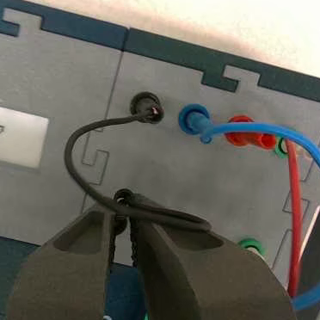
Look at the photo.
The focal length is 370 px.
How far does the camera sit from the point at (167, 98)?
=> 166 mm
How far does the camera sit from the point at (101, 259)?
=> 85 mm
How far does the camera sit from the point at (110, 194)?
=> 173 mm
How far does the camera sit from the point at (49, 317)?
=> 68 mm
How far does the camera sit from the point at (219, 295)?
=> 76 mm
